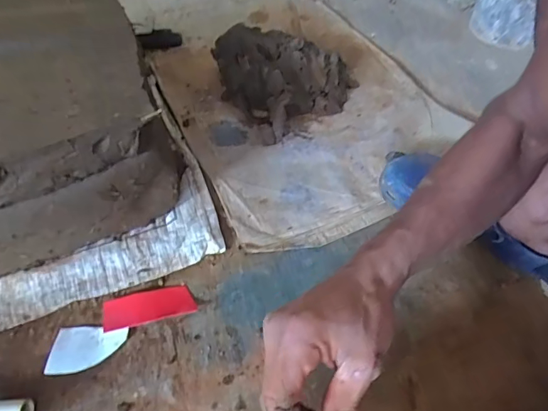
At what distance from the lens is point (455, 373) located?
18.68 inches

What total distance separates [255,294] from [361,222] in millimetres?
186

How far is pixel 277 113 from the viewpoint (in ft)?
2.20

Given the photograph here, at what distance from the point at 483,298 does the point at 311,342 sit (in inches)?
14.39

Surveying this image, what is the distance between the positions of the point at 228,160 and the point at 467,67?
51.6 cm

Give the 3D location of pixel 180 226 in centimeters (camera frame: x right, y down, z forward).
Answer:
(-13.2, 3.0, 61.2)

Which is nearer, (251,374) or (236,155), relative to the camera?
(251,374)

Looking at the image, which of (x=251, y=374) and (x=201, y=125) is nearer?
(x=251, y=374)

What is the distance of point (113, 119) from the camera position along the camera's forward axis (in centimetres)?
46.9

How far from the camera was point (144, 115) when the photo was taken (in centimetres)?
46.8

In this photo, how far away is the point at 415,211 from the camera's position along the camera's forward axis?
1.120ft

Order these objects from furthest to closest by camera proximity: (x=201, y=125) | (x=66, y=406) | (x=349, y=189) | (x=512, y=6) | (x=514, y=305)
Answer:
(x=512, y=6), (x=201, y=125), (x=349, y=189), (x=514, y=305), (x=66, y=406)

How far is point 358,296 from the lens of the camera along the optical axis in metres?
0.29

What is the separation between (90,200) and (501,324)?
1.695 ft

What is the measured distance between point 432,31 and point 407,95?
23.2cm

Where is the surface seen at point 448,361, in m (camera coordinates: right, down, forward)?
(0.205, 0.183, 0.481)

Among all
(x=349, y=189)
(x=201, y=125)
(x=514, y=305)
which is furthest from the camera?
(x=201, y=125)

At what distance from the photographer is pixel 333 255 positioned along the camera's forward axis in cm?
58.0

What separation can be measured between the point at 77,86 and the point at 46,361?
308 mm

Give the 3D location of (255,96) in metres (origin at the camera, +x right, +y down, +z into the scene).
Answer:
(-0.032, -0.196, 0.767)

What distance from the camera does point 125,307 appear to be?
0.54m

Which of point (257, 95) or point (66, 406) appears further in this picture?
point (257, 95)

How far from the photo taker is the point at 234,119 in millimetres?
751
